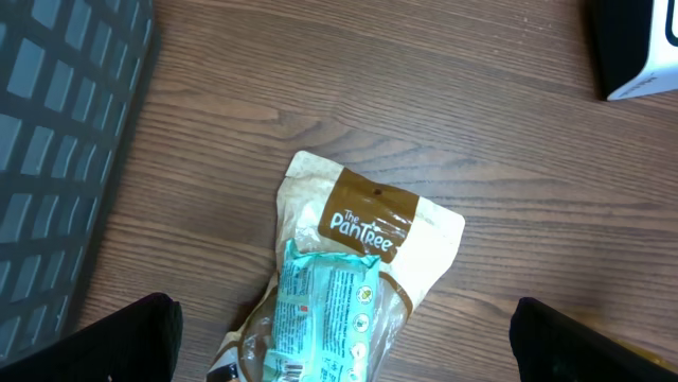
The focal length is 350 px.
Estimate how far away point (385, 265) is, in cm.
27.1
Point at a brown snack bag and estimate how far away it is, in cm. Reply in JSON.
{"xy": [346, 213], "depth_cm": 27.1}
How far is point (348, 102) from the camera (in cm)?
31.4
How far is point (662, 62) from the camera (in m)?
0.27
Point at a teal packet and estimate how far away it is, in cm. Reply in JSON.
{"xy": [319, 349], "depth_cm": 24.5}
